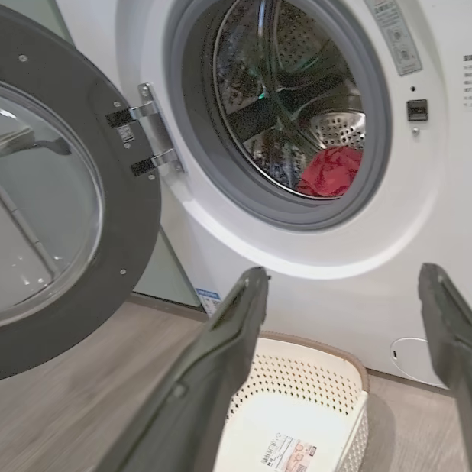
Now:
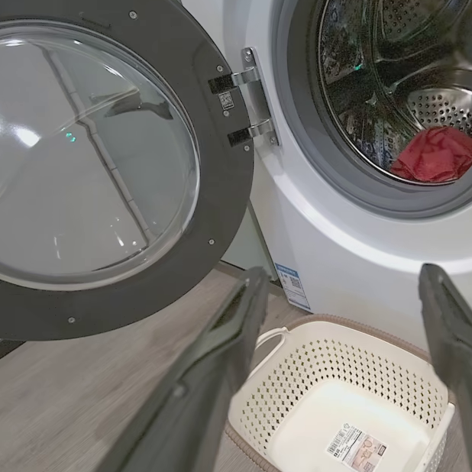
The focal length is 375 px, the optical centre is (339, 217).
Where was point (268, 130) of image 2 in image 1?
[172, 159]
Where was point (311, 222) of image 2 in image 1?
[224, 244]
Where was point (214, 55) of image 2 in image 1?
[110, 91]
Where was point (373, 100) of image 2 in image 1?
[278, 126]
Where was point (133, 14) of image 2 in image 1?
[23, 57]
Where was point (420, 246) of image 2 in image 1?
[325, 254]
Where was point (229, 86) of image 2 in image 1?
[128, 120]
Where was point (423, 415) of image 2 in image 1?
[341, 408]
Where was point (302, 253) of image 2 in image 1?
[221, 275]
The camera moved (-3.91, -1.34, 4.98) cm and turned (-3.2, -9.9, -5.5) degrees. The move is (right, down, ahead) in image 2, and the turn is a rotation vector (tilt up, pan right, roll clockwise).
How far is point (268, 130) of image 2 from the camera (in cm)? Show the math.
In image 1: (172, 159)
Lens distortion: small
Without the rotation = (172, 159) rotated by (3.2, 9.9, 5.5) degrees = (250, 129)
Shift in x = 250 - 268 = -18 px
Pixels from centre = 250 - 339 = -89 px
Depth = (focal length * move right - pixels from centre * move ahead) / shift = (375 * (-3.91) - (-89) * 4.98) / (-18) = (-1466.25 - (-443.22)) / (-18) = -1023.03 / (-18) = 56.8 cm
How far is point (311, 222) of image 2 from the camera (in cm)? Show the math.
In image 1: (224, 244)
Lens distortion: small
Without the rotation = (224, 244) rotated by (3.2, 9.9, 5.5) degrees = (291, 215)
Shift in x = 291 - 311 = -20 px
Pixels from centre = 291 - 339 = -48 px
Depth = (focal length * move right - pixels from centre * move ahead) / shift = (375 * (-3.91) - (-48) * 4.98) / (-20) = (-1466.25 - (-239.04)) / (-20) = -1227.21 / (-20) = 61.4 cm
